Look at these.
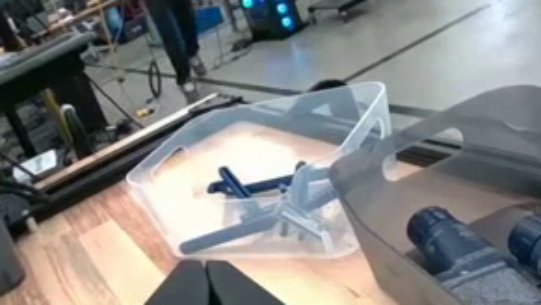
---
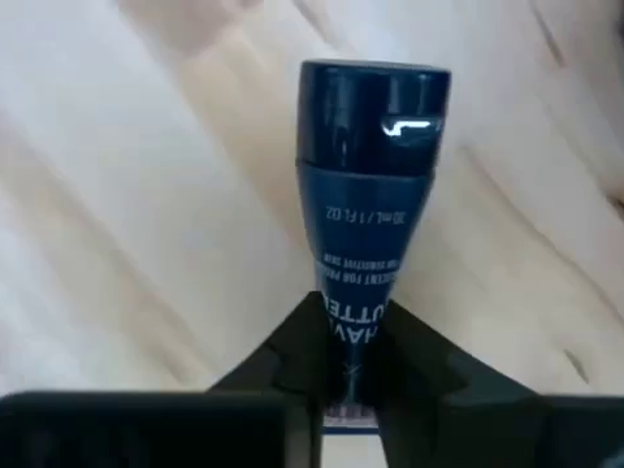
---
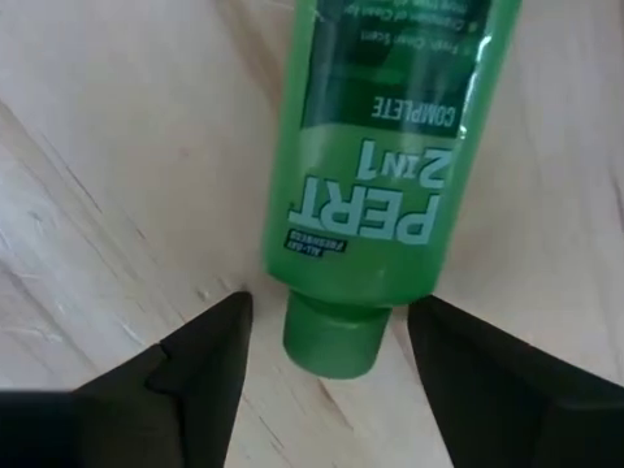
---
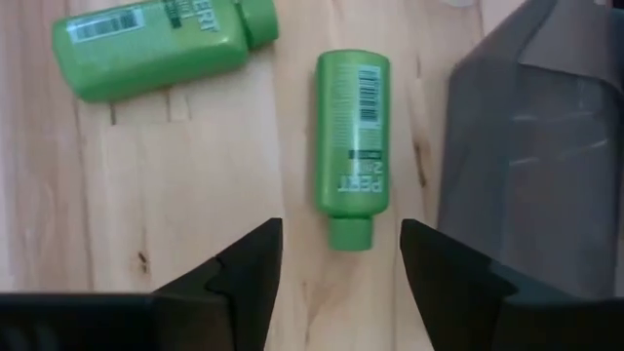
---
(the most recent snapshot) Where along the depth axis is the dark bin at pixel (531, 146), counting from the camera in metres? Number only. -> 0.184
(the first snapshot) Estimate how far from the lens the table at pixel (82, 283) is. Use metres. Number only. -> 0.531
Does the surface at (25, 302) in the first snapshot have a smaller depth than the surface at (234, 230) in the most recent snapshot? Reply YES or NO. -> NO
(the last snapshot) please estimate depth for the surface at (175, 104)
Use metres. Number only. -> 0.160
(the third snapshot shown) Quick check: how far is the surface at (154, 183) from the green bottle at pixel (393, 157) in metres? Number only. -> 0.051
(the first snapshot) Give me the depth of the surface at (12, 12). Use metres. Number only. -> 1.006
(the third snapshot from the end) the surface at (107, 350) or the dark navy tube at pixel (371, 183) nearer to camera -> dark navy tube at pixel (371, 183)
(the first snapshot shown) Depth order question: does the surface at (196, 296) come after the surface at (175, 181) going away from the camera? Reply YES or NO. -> NO
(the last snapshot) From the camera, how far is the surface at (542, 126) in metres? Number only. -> 0.186
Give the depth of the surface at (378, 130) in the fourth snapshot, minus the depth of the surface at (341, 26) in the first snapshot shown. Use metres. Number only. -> -3.432
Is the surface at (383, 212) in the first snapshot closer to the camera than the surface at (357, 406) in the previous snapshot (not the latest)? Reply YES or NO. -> NO
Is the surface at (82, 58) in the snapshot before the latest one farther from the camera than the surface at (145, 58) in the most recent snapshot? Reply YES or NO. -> NO
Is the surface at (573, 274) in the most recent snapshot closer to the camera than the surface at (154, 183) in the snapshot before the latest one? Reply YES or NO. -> NO
